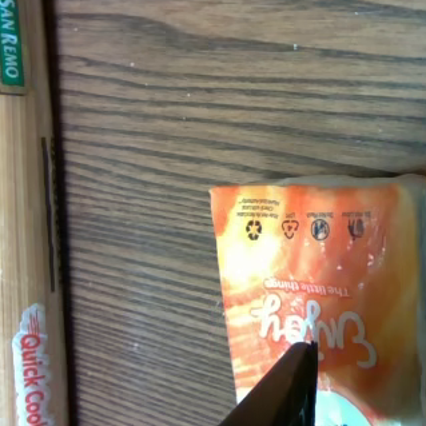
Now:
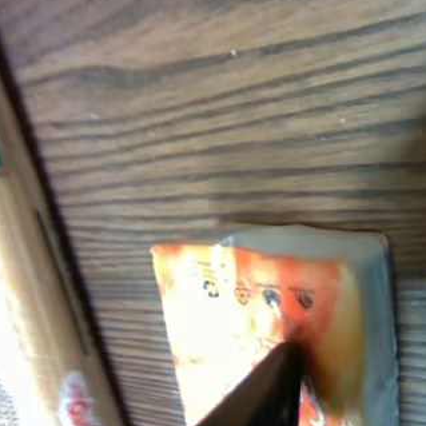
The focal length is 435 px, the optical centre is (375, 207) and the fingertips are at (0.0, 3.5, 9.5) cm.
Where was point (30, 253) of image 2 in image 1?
[26, 178]
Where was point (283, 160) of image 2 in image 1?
[315, 151]
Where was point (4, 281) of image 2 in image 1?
out of view
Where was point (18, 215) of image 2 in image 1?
[25, 138]
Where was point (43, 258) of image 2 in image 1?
[37, 186]
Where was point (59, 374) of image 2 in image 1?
[22, 303]
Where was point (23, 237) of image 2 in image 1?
[24, 160]
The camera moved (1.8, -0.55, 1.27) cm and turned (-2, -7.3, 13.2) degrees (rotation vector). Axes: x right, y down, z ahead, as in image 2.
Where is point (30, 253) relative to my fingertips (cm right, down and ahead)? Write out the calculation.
Same point in image 1: (26, 178)
Lens distortion: small
Corrected for the turn = (26, 178) rotated by (2, 7.3, -13.2) degrees = (109, 234)
Shift in x = 109 - 30 = 79 px
Pixels from centre = 109 - 375 = -266 px
Depth = (focal length * move right - pixels from centre * move ahead) / shift = (435 * 1.8 - (-266) * 1.27) / 79 = (783 - (-337.82)) / 79 = 1120.82 / 79 = 14.2 cm
Right of the camera = (x - centre x) * depth / focal length = (30 - 375) * 14.2 / 435 = -11.3 cm
Down from the camera = (y - centre y) * depth / focal length = (253 - 207) * 14.2 / 435 = 1.5 cm
Offset = (right, down, depth) - fingertips = (-11.3, 1.5, 14.2) - (0.0, 3.5, 9.5) = (-11.3, -2.0, 4.7) cm
Is that point where the fingertips would close? no
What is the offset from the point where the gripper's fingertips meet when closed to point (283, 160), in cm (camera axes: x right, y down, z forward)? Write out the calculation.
Same point in image 1: (315, 151)
Lens distortion: small
Corrected for the turn = (315, 151) rotated by (2, 7.3, -13.2) degrees = (357, 145)
Shift in x = 357 - 283 = 74 px
Pixels from centre = 357 - 375 = -18 px
Depth = (focal length * move right - pixels from centre * move ahead) / shift = (435 * 1.8 - (-18) * 1.27) / 74 = (783 - (-22.86)) / 74 = 805.86 / 74 = 10.9 cm
Right of the camera = (x - centre x) * depth / focal length = (283 - 375) * 10.9 / 435 = -2.3 cm
Down from the camera = (y - centre y) * depth / focal length = (160 - 207) * 10.9 / 435 = -1.2 cm
Offset = (right, down, depth) - fingertips = (-2.3, -1.2, 10.9) - (0.0, 3.5, 9.5) = (-2.3, -4.7, 1.4) cm
Is that point where the fingertips would close? no
